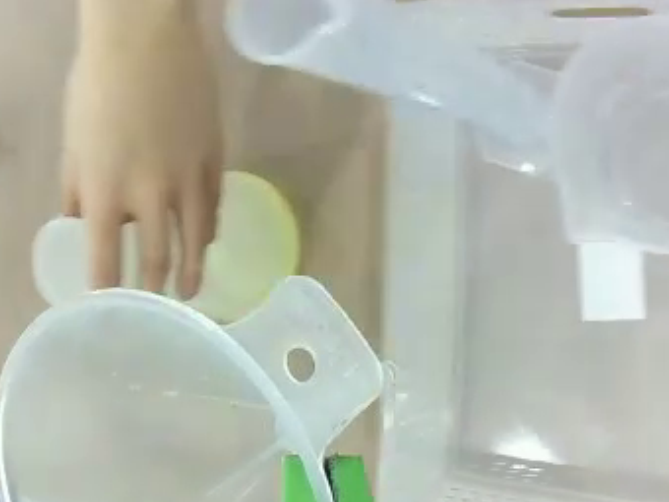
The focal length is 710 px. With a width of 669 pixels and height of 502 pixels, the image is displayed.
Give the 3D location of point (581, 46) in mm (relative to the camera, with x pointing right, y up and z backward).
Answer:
(136, 114, -368)

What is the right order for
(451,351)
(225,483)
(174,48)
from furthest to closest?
(451,351), (174,48), (225,483)

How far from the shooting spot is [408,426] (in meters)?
0.38

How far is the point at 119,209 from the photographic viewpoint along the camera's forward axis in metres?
0.34

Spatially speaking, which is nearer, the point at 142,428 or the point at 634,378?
the point at 142,428

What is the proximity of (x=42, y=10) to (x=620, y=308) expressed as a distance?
55.6 centimetres

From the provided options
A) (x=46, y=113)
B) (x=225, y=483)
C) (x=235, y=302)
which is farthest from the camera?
(x=46, y=113)

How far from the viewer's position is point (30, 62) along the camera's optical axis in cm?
62.3

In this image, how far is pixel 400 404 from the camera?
0.37m

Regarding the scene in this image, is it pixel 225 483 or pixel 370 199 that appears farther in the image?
pixel 370 199

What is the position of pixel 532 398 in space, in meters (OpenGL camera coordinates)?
(0.118, -0.086, -0.408)

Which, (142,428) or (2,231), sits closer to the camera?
(142,428)

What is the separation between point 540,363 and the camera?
40.5 centimetres

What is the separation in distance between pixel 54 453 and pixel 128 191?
186 millimetres

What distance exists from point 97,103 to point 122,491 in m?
0.21

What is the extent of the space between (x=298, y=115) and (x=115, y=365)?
0.33m

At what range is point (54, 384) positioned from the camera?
0.556ft

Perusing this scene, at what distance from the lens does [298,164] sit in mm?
482

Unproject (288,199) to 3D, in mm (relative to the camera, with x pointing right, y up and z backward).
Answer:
(-31, 35, -488)

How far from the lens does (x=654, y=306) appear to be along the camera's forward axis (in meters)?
0.37

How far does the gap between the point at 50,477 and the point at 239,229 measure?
33.3 cm

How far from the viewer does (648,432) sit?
1.222 ft

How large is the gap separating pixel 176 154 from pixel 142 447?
19.7 centimetres
